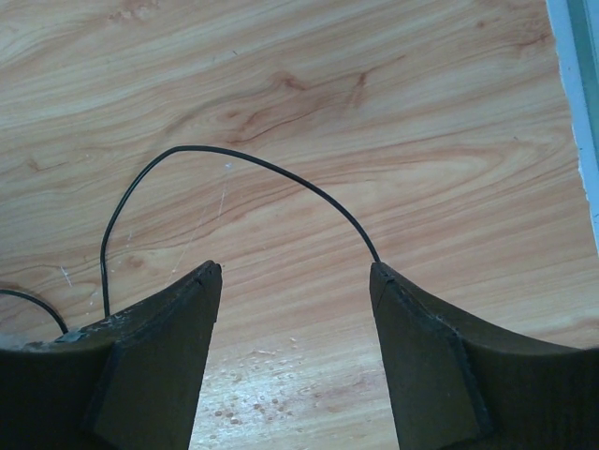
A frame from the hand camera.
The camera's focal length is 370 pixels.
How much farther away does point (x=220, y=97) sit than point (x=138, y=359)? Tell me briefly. Relative to the camera, point (x=220, y=97) is deeper than point (x=138, y=359) by 13.0 centimeters.
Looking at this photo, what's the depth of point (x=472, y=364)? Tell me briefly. From where the picture was taken, point (x=472, y=364) is about 6.3 centimeters away.
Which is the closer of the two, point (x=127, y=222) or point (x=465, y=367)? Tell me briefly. Between point (x=127, y=222) and point (x=465, y=367), the one more in the foreground is point (x=465, y=367).
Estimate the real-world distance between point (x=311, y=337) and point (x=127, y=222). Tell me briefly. From point (x=311, y=337) to point (x=127, y=222) it is 13.1 centimeters.
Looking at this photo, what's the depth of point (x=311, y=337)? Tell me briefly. Along the camera's viewing axis, point (x=311, y=337) is 22.3 centimeters out.
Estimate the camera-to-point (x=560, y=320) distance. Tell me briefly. The camera sees point (x=560, y=320) at a depth of 21.1 centimeters.
